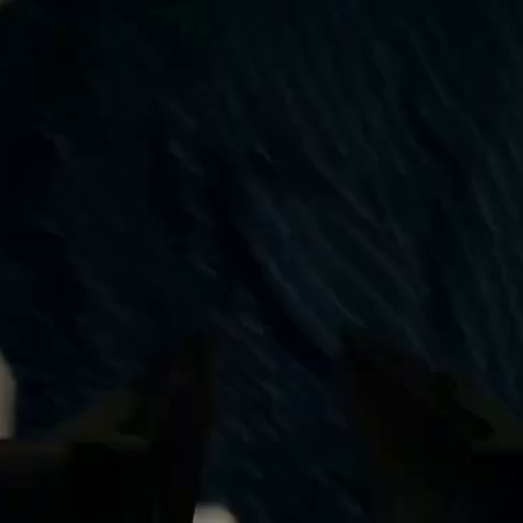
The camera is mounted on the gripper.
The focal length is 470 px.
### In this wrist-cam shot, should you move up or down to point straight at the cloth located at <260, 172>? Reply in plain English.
Camera frame says up.

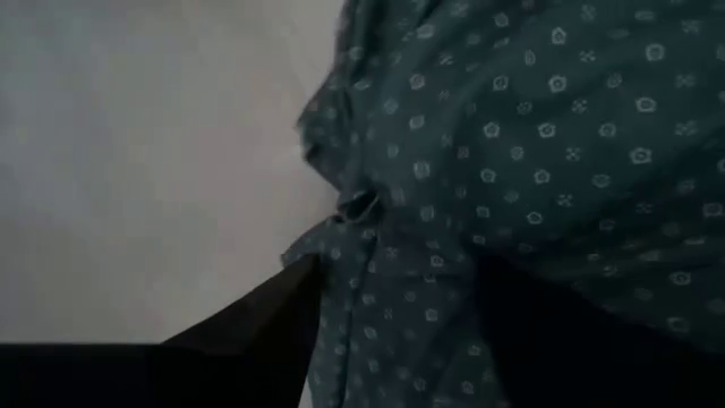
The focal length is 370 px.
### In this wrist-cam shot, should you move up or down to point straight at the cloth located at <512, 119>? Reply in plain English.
Camera frame says up.

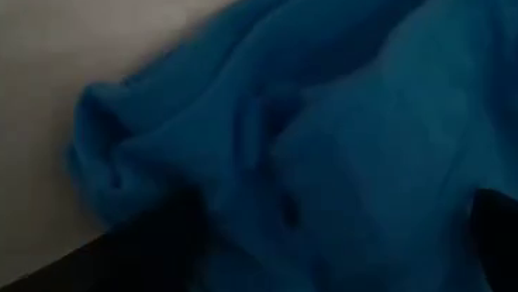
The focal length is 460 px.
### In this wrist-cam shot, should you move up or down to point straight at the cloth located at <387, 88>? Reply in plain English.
Camera frame says up.

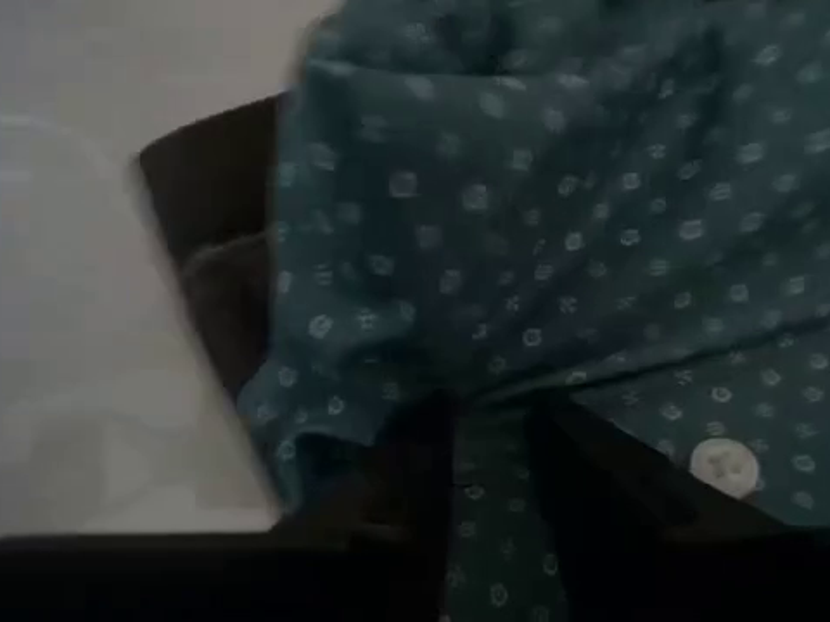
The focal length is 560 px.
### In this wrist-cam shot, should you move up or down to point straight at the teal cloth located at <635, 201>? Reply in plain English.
Camera frame says up.

